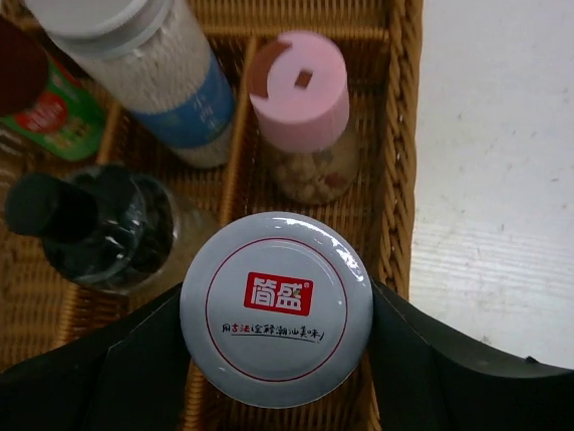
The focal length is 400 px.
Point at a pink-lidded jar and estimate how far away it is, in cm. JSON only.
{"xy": [296, 76], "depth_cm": 17.9}
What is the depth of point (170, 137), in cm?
23.4
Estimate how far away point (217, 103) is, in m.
0.228
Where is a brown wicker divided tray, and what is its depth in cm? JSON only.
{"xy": [26, 312], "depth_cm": 28.0}
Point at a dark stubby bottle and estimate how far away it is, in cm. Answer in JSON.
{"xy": [113, 229], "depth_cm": 16.5}
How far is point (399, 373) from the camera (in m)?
0.095
